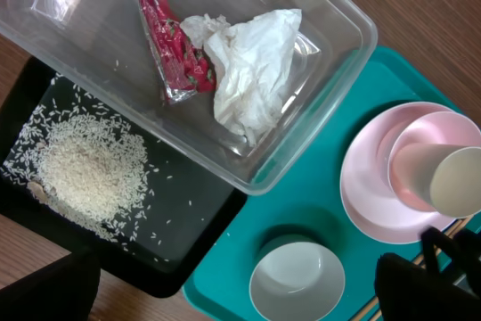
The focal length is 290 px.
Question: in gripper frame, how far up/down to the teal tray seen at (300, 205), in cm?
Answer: down: 15.0 cm

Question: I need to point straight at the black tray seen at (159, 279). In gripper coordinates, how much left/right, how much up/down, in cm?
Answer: left: 10.6 cm, then down: 23.9 cm

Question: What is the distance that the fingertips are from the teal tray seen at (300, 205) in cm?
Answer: 30.2 cm

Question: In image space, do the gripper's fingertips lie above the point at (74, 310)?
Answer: yes

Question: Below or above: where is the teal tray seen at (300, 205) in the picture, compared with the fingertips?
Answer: above

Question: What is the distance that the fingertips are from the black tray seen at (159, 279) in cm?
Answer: 33.2 cm

